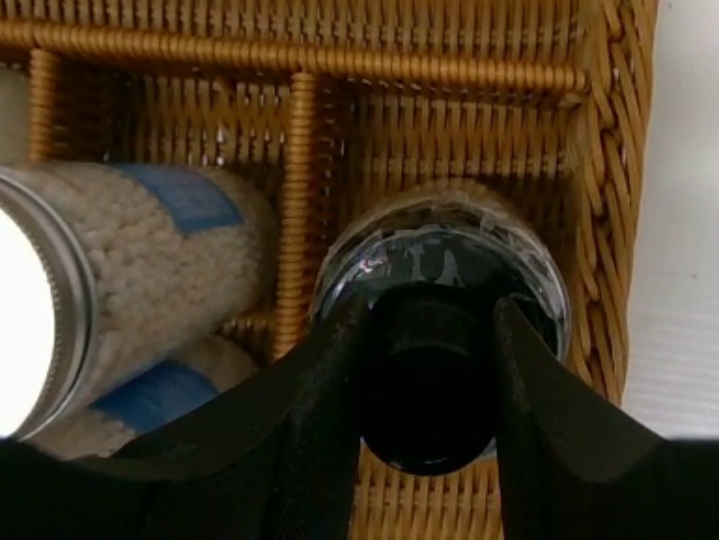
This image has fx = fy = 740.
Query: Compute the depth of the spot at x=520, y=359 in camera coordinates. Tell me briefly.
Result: The spot at x=520, y=359 is at a depth of 0.106 m.
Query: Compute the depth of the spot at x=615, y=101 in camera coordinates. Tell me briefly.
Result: The spot at x=615, y=101 is at a depth of 0.208 m.
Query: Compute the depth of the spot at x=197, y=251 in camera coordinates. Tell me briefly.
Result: The spot at x=197, y=251 is at a depth of 0.206 m.
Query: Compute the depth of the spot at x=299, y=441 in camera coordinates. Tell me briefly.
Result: The spot at x=299, y=441 is at a depth of 0.085 m.
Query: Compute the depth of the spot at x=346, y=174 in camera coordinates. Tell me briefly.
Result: The spot at x=346, y=174 is at a depth of 0.278 m.
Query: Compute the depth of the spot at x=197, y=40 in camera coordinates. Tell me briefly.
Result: The spot at x=197, y=40 is at a depth of 0.227 m.
